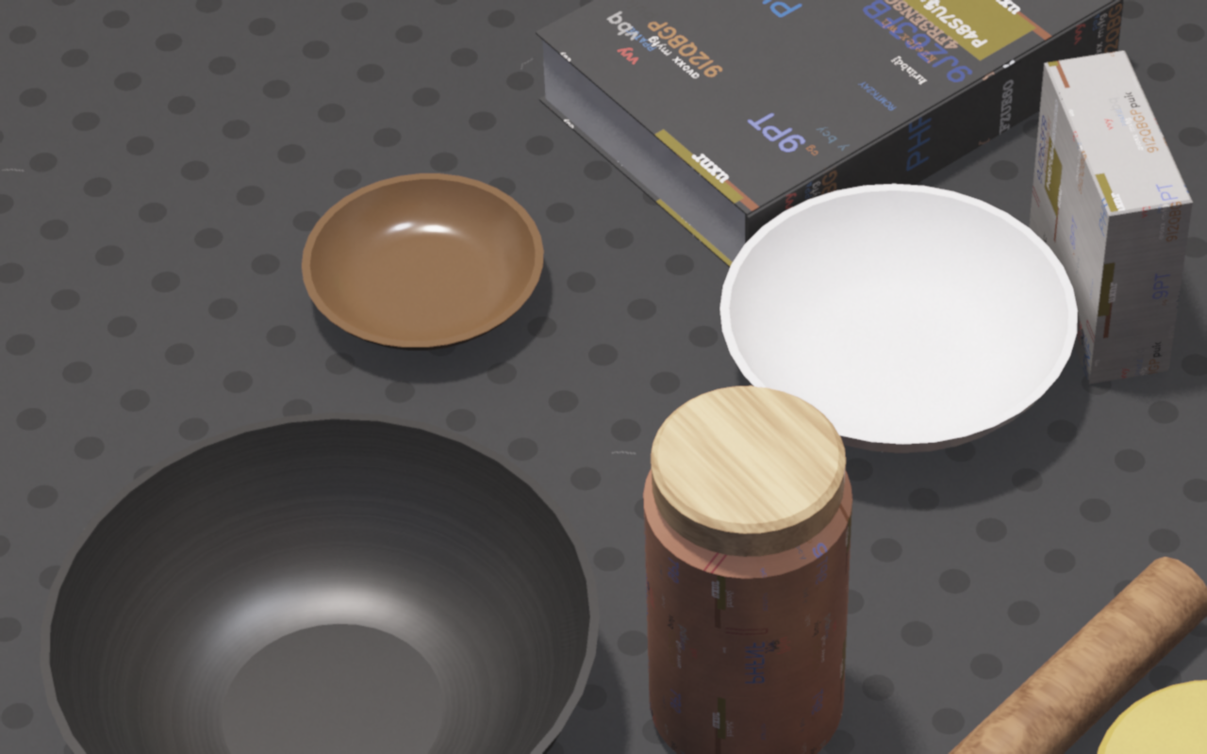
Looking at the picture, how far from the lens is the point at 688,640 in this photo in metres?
1.06

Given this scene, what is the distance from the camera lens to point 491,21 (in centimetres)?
135.4

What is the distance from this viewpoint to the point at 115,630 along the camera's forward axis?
1.12 metres

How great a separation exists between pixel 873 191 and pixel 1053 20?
0.367 feet

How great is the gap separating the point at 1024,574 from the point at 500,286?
0.736ft

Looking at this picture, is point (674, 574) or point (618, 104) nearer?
point (674, 574)

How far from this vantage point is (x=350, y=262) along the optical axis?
4.130ft

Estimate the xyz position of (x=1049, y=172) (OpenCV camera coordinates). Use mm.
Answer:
(159, -73, 1222)

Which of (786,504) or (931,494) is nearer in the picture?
(786,504)

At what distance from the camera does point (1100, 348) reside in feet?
3.95

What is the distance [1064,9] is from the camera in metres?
1.30

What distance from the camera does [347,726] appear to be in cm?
112.0

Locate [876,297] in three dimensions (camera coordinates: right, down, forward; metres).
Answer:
(0.099, -0.029, 1.242)

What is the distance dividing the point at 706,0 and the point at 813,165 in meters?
0.10

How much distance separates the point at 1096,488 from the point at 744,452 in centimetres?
20.0

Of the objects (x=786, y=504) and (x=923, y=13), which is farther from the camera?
(x=923, y=13)

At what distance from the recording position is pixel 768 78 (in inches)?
50.21
